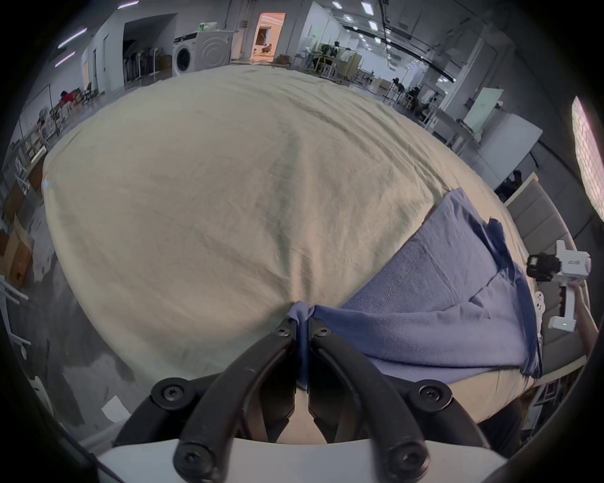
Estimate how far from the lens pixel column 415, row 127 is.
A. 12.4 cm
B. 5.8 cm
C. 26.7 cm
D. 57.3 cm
D
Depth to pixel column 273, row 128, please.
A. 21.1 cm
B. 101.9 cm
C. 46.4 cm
A
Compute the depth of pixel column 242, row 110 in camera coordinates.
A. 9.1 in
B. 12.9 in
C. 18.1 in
A
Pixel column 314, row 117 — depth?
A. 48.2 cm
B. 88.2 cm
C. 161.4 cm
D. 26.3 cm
D
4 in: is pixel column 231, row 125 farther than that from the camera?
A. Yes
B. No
A
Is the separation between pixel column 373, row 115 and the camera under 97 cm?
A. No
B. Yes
B
